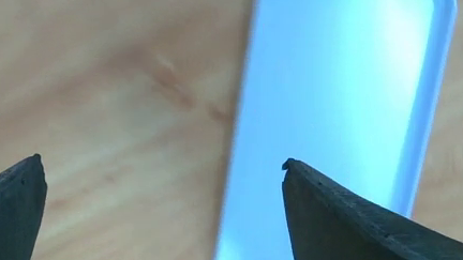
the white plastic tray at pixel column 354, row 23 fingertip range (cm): 15.9
